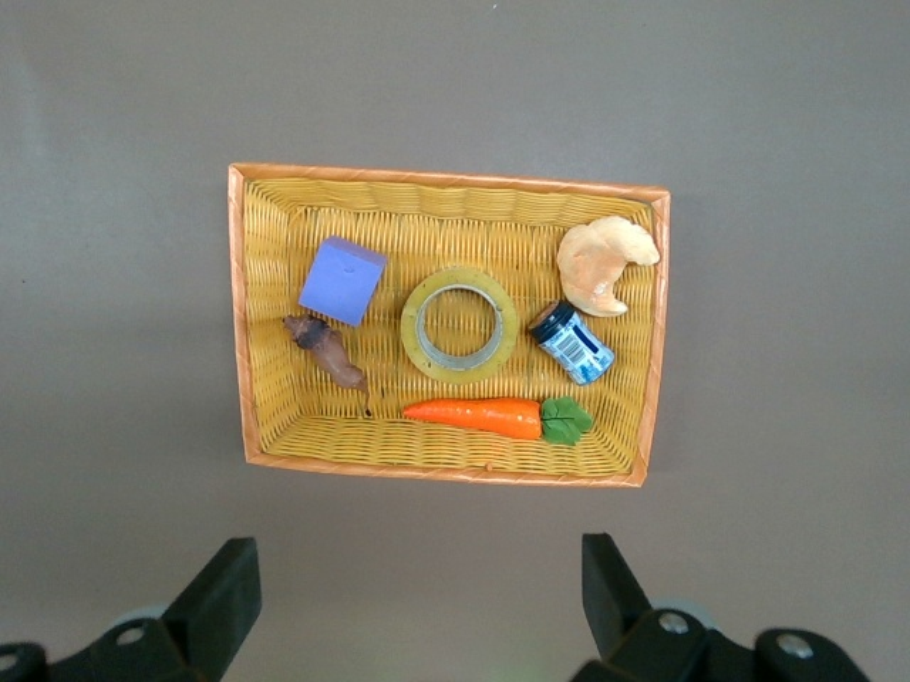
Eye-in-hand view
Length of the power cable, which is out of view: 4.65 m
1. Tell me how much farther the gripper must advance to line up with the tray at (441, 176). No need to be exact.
~13 inches
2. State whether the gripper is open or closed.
Open
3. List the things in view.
A wicker basket holds a blue-purple block, a brown mouse-like toy, a roll of tape, a croissant, a small blue bottle with a dark lid and a carrot, with two black gripper fingers below it.
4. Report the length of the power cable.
The power cable is 4.65 m long.
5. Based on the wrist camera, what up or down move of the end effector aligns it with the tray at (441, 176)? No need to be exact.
7 inches up
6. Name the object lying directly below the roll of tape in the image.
An orange carrot
